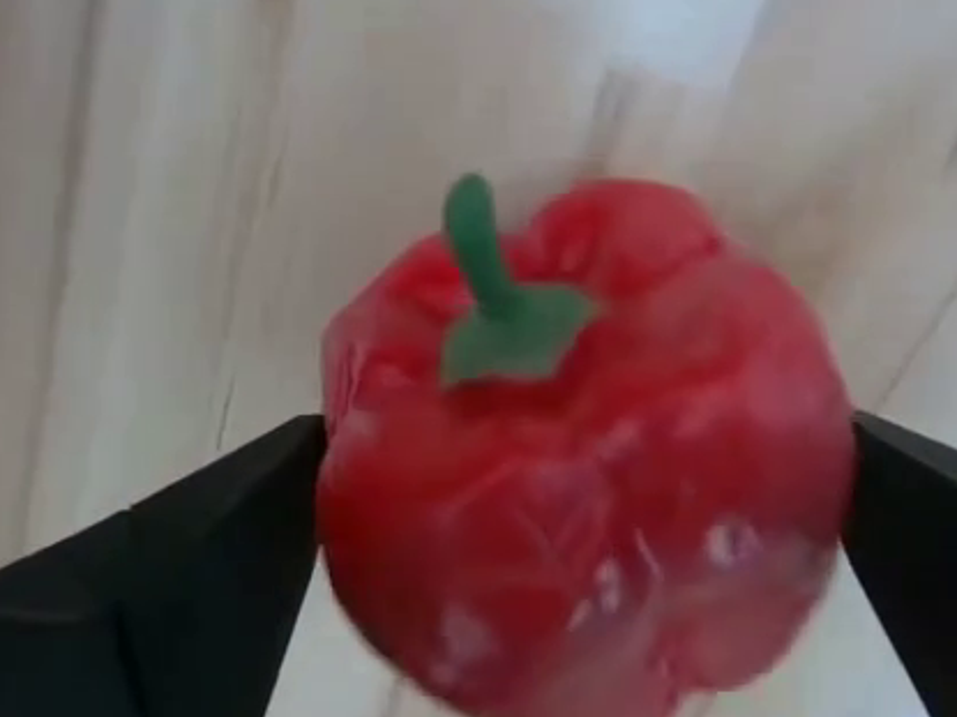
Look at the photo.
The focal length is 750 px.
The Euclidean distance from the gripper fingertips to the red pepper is 3 cm.
